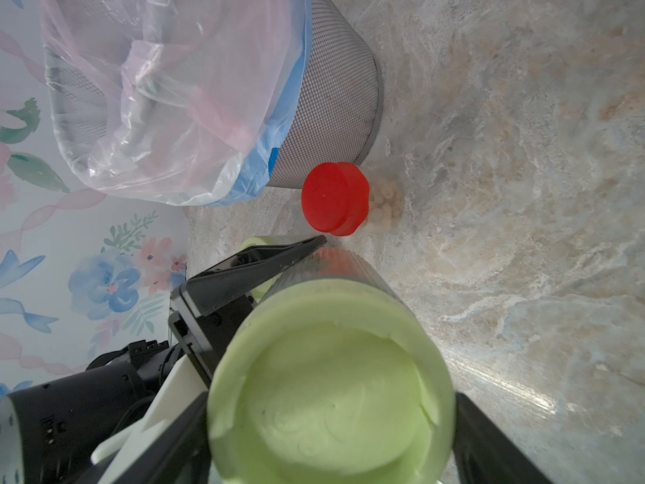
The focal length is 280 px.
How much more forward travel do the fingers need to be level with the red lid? Around 20.0 cm.
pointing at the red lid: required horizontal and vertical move Left by 0.6 cm, then up by 0.1 cm.
